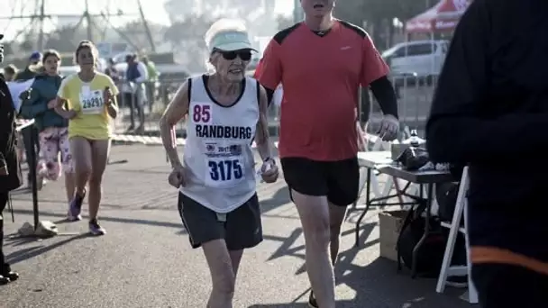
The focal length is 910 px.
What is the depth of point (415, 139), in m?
7.12
